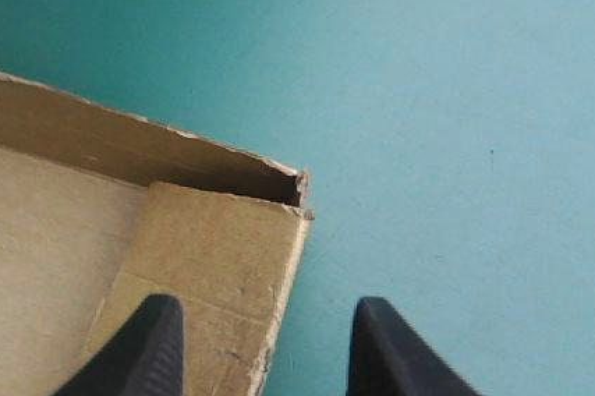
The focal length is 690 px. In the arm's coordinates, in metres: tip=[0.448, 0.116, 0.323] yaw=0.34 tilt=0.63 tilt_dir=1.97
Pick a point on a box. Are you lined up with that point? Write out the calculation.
Box: at (0, 214)
Spot straight below the gripper: (274, 350)
Offset right in the image ≈ -0.145 m
Offset up in the image ≈ 0.067 m
Image right, in the arm's axes = (cos(yaw), sin(yaw)) = (cos(0.34), sin(0.34)) = (0.943, 0.333)
Image up, in the arm's axes = (-sin(yaw), cos(yaw)) = (-0.333, 0.943)
Move = offset right × image right + offset up × image up = -0.145 × (0.943, 0.333) + 0.067 × (-0.333, 0.943) = (-0.159, 0.015) m
Goal = tip + move = (0.448, 0.116) + (-0.159, 0.015) = (0.289, 0.131) m
Distance to move = √((-0.159)² + 0.015²) = 0.160 m
Lined up (within 0.02 m)? 0.160 ≥ 0.02, so no
